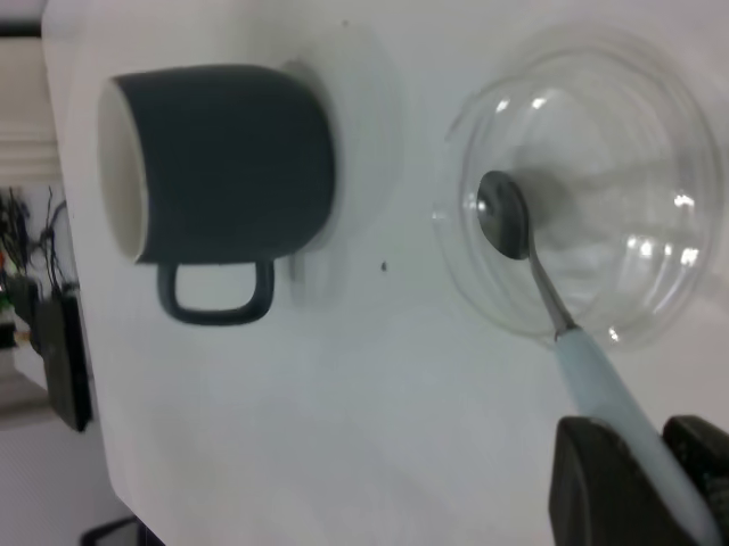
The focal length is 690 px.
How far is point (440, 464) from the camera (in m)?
0.285
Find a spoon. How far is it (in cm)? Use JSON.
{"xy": [685, 501], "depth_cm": 11.6}
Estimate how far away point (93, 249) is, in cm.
76.3
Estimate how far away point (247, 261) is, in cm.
32.4
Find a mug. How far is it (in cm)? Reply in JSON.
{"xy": [216, 154], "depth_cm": 28.1}
